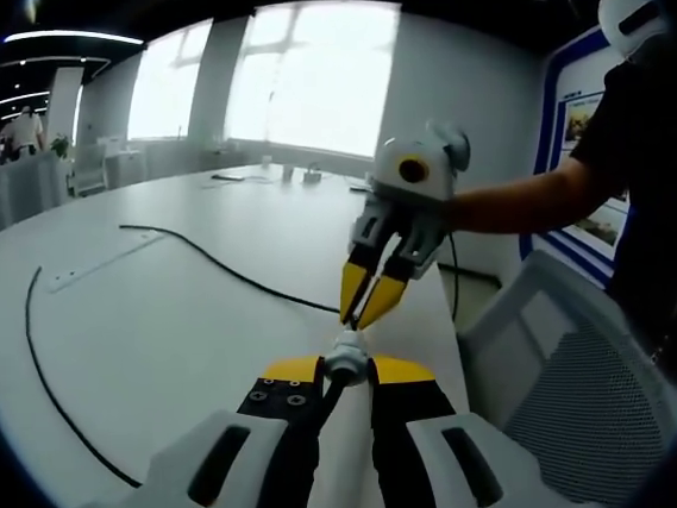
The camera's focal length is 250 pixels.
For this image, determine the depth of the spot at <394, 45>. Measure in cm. ~176.3 centimeters.
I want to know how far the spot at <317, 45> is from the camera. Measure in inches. ~76.1 inches.
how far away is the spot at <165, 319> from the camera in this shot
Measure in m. ~0.249 meters.
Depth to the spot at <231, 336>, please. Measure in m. ~0.258 meters.
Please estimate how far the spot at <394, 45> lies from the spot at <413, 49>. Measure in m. ~0.188 meters.
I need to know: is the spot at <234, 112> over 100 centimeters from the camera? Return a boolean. True
